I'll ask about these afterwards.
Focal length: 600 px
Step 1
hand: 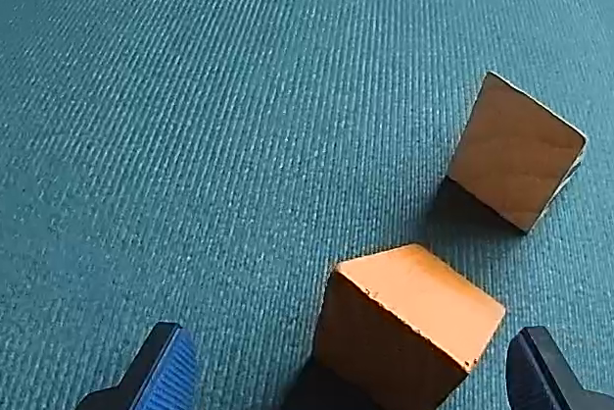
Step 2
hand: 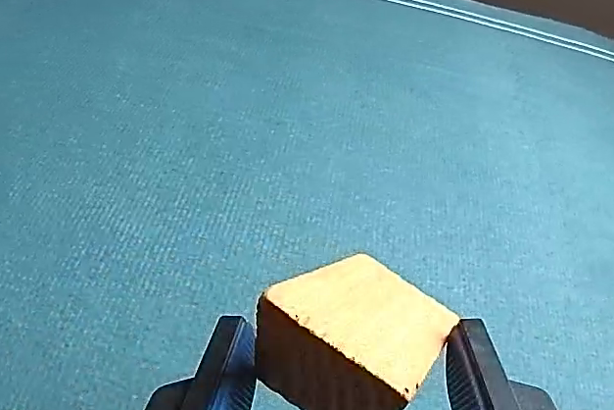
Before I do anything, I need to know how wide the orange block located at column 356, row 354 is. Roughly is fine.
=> Approximately 1 inch.
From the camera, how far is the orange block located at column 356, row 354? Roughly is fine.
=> Approximately 4 inches.
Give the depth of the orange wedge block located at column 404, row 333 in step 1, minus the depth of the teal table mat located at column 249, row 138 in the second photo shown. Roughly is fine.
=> -7 inches.
